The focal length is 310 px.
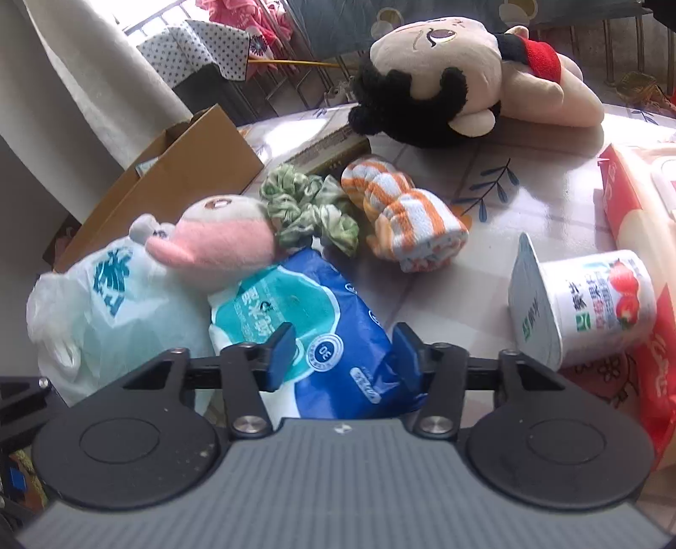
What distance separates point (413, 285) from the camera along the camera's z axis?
209 mm

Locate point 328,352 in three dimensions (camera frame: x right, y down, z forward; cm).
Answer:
(-0.4, 3.2, 12.9)

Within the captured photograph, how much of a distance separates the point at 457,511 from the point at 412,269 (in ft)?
0.560

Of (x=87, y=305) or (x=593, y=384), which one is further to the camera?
(x=87, y=305)

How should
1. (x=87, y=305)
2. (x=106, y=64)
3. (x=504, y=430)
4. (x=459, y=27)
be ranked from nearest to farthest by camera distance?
(x=504, y=430) → (x=87, y=305) → (x=459, y=27) → (x=106, y=64)

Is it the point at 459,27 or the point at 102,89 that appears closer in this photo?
the point at 459,27

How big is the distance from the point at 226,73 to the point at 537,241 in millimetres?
1354

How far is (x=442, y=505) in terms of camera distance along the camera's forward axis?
37mm

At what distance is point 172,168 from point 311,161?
20.6cm

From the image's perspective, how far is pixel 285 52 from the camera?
1567 mm

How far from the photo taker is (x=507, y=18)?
0.734m

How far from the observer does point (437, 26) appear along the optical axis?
19.6 cm

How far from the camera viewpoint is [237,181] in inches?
16.20

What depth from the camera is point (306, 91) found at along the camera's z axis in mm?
1531

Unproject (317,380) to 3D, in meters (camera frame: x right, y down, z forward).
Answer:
(-0.008, 0.043, 0.123)

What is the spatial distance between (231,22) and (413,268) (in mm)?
1970

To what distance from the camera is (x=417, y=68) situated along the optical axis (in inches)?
7.66

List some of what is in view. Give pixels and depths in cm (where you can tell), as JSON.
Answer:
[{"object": "polka-dot cloth-covered box", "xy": [198, 50], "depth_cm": 90.8}, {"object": "blue-and-white plastic wipes pack", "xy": [313, 338], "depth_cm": 13.3}, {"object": "pale plastic bag", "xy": [109, 308], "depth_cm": 14.7}, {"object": "white curtain", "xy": [84, 84]}]
